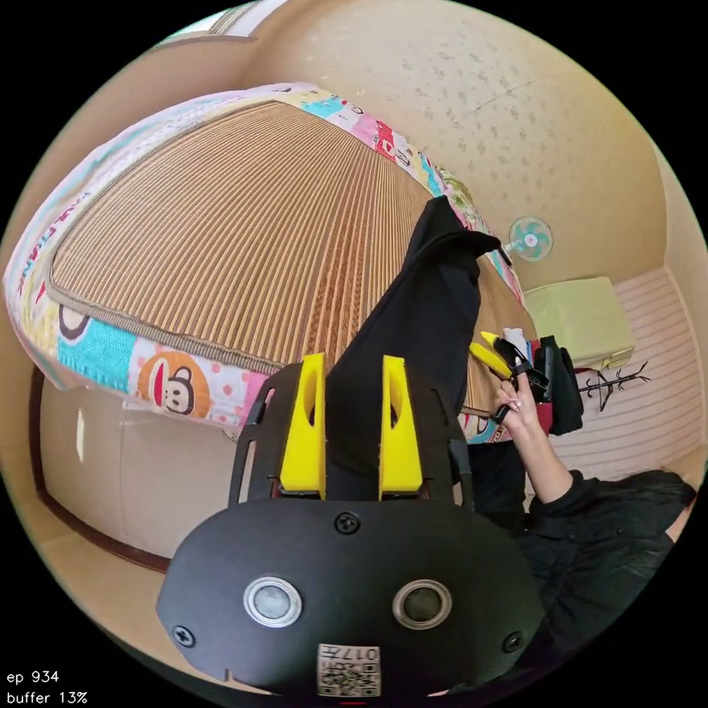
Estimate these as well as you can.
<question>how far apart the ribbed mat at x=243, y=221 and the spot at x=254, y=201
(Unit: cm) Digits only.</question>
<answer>5</answer>
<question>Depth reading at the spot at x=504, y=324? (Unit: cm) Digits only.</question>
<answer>80</answer>
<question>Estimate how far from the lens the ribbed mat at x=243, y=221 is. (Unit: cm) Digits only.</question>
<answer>23</answer>
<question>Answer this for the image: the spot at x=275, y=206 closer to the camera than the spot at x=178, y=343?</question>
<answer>No.</answer>
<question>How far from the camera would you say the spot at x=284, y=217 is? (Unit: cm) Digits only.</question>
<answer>27</answer>
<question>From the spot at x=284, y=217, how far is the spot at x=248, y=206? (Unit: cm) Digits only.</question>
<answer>6</answer>
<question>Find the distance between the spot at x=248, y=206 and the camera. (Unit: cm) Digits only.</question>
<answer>24</answer>
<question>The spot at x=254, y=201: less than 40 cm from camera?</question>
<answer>Yes.</answer>
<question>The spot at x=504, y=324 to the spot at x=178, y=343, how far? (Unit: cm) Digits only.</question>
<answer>108</answer>
